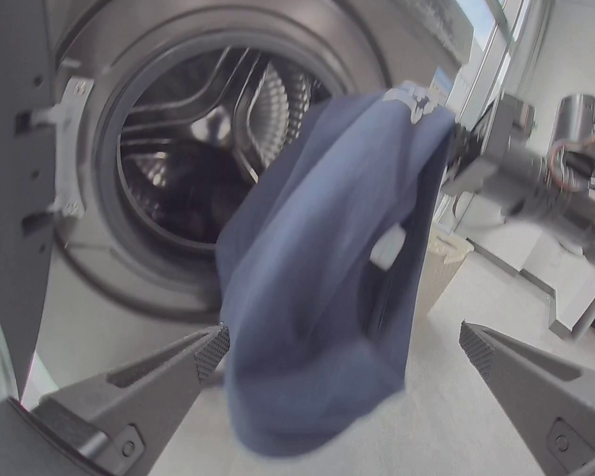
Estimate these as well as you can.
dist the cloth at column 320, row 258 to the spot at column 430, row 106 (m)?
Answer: 0.120 m.
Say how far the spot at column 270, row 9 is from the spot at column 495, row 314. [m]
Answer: 1.620 m.
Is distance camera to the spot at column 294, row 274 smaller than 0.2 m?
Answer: Yep.
